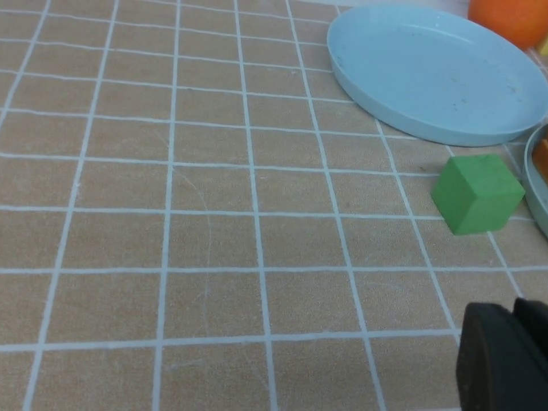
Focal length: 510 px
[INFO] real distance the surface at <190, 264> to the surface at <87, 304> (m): 0.049
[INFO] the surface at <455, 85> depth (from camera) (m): 0.414
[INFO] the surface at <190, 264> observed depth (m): 0.255
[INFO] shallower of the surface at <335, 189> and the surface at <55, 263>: surface at <55, 263>
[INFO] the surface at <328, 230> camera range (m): 0.285
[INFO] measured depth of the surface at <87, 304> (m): 0.232
